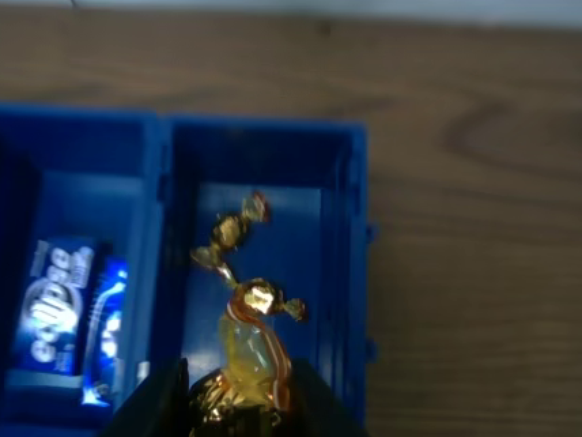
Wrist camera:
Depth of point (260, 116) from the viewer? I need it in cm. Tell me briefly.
Depth: 30.6 centimeters.
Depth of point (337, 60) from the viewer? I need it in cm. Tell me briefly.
Depth: 32.3 centimeters.
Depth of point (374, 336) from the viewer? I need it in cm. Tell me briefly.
Depth: 27.6 centimeters.
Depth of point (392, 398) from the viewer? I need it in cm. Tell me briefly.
Depth: 26.8 centimeters.
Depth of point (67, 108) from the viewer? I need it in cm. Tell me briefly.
Depth: 20.8 centimeters.
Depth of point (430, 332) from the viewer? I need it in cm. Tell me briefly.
Depth: 28.0 centimeters.
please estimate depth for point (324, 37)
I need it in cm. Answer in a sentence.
I'd estimate 32.7 centimeters.
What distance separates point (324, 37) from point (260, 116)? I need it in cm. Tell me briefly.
Somewhere around 7.8 centimeters.
